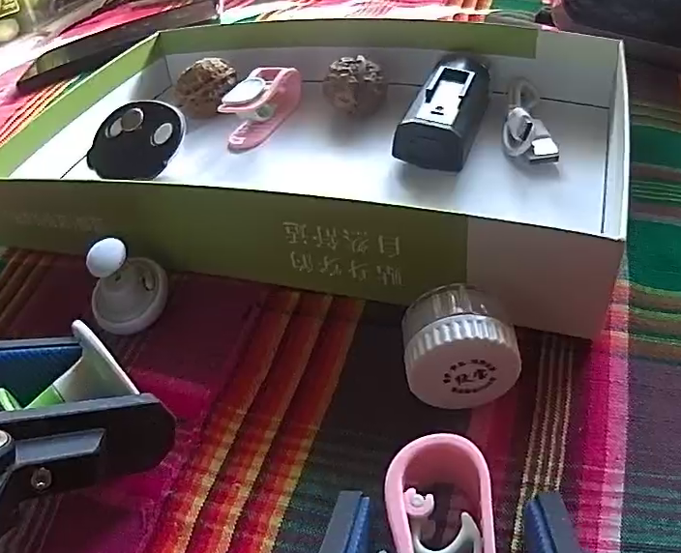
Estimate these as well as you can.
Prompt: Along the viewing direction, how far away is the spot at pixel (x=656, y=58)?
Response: That's 0.275 metres.

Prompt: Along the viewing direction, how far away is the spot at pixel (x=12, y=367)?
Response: That's 0.141 metres.

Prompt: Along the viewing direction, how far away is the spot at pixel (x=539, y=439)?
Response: That's 0.132 metres.

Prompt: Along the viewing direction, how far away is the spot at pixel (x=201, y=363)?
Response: That's 0.166 metres.

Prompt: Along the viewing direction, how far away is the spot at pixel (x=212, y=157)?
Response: That's 0.249 metres.

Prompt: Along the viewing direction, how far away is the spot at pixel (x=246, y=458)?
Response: That's 0.141 metres.

